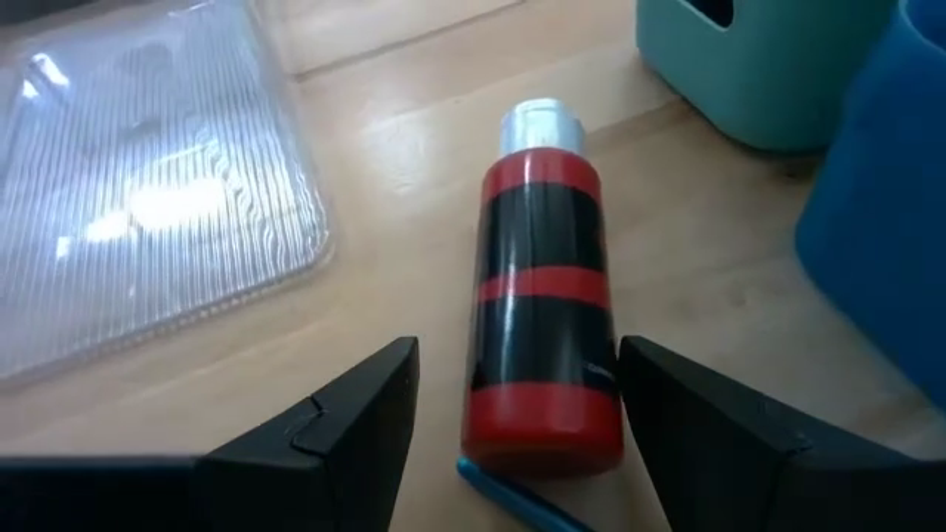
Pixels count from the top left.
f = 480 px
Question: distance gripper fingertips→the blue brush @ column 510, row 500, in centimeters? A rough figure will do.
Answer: 3

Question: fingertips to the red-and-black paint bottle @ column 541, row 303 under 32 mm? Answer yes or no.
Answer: Yes.

